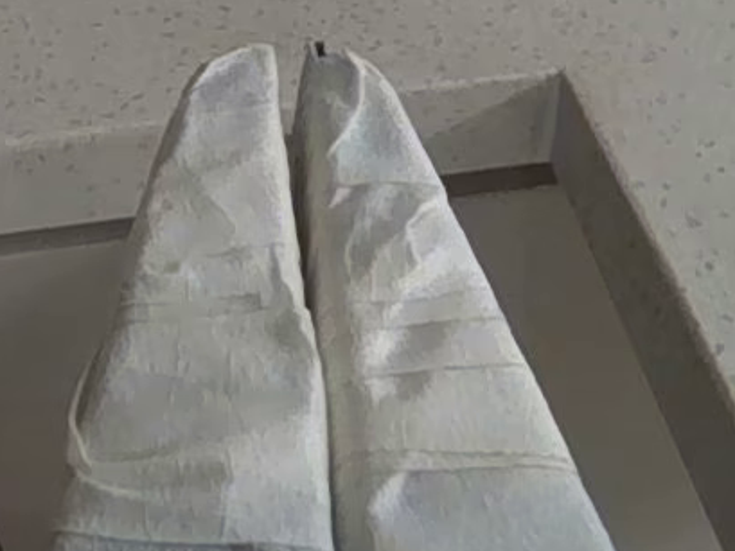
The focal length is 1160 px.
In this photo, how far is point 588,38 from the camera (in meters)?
0.35

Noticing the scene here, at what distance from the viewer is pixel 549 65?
1.132ft

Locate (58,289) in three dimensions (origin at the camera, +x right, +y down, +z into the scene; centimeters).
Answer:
(-9.5, 0.5, 34.9)

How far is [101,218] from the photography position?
13.33 inches

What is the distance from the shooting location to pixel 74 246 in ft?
1.10

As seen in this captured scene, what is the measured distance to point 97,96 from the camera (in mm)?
340

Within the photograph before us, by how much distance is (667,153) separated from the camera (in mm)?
323

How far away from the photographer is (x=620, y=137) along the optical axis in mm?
326

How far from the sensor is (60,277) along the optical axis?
0.34 meters

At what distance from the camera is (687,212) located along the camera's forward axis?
1.019 feet

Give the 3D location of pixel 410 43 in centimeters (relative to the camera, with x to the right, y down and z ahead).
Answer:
(1.2, -7.0, 35.2)
